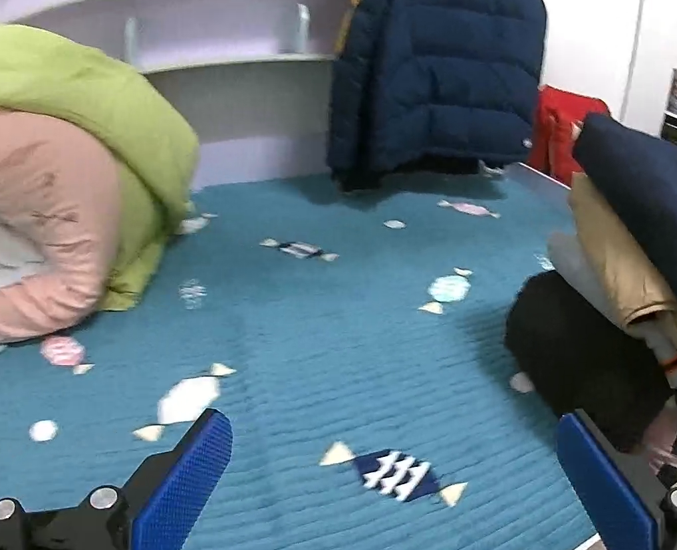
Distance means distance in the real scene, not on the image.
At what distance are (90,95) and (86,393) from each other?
1.657 ft

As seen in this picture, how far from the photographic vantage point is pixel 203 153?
3.655 feet

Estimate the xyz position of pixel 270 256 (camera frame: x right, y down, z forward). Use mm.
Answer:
(-136, -38, 814)

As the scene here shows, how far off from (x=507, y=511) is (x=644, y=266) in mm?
303

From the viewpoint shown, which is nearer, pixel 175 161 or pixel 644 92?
pixel 175 161

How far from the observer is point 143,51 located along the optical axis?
0.865 m

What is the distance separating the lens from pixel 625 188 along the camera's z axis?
1.156 ft

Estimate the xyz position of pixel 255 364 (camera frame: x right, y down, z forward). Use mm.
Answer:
(-118, 124, 558)

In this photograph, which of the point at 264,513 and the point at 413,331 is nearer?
the point at 264,513

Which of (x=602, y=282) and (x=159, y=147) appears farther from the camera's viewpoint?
(x=159, y=147)

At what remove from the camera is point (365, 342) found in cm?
60.4

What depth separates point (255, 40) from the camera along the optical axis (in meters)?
0.953

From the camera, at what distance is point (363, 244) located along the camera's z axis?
870 millimetres

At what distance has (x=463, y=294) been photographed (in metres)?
0.717

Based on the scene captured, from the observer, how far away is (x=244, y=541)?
339mm

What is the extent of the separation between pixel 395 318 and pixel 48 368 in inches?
22.80

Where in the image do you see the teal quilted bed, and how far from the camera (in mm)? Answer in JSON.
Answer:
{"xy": [294, 335], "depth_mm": 615}

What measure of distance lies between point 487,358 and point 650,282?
291 mm
